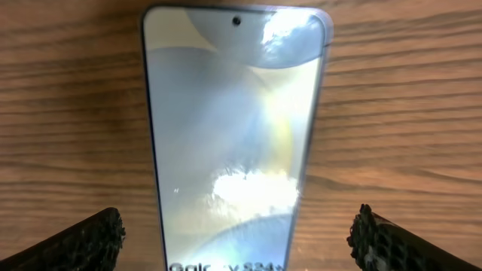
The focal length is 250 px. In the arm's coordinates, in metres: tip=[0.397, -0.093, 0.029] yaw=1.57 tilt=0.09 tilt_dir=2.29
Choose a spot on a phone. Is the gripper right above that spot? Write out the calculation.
Phone: at (235, 59)
Going straight down, the gripper lands at: (235, 179)
Error right in the picture: about -0.001 m
Error up in the picture: about 0.058 m
Picture right, in the arm's axes = (cos(yaw), sin(yaw)) = (cos(1.57), sin(1.57)) = (0.001, 1.000)
Picture up, in the arm's axes = (-sin(yaw), cos(yaw)) = (-1.000, 0.001)
Move = error right * picture right + error up * picture up = -0.001 * (0.001, 1.000) + 0.058 * (-1.000, 0.001) = (-0.058, -0.001) m
Target = tip + move = (0.397, -0.093) + (-0.058, -0.001) = (0.339, -0.094) m
Length of the move = sqrt((-0.058)^2 + (-0.001)^2) = 0.058 m
Lined up (within 0.02 m)? 0.058 >= 0.02, so no
